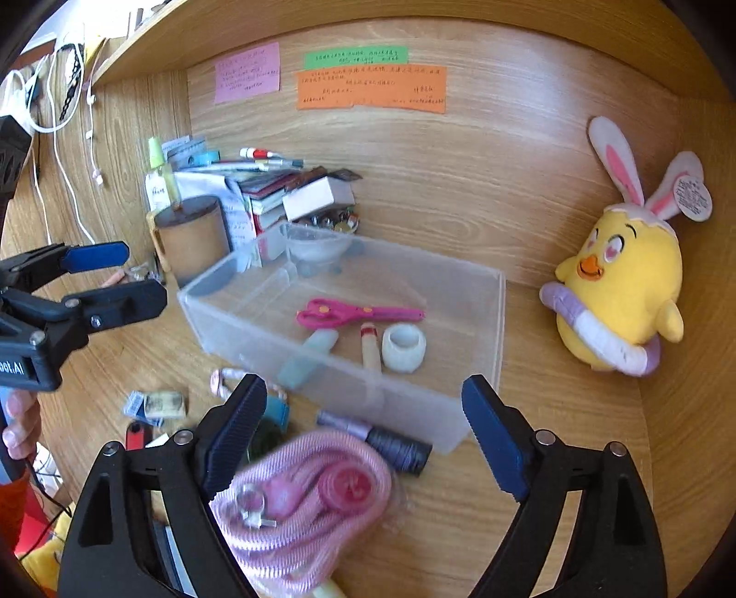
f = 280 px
Operator: In the wrist camera image, does the tape roll need to be moved right or left to be at the yellow plush chick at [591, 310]?
Robot: Right
Operator: Check this for me: is the tape roll narrower than 16 millimeters? Reply YES or NO.
Robot: NO
